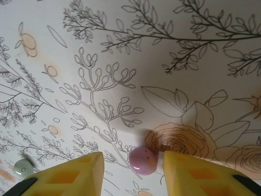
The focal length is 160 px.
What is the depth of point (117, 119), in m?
0.100
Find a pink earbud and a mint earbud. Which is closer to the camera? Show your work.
Pink earbud: at (142, 160), depth ≈ 9.6 cm
Mint earbud: at (22, 166), depth ≈ 16.7 cm
Depths: 9.6 < 16.7
Closer to the camera: pink earbud
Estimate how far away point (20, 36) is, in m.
0.092
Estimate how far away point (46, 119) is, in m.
0.125
